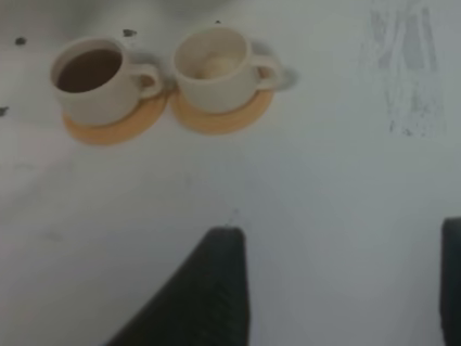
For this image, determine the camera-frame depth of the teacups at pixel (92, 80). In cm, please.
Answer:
32.4 cm
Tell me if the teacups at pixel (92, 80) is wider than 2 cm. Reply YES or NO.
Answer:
YES
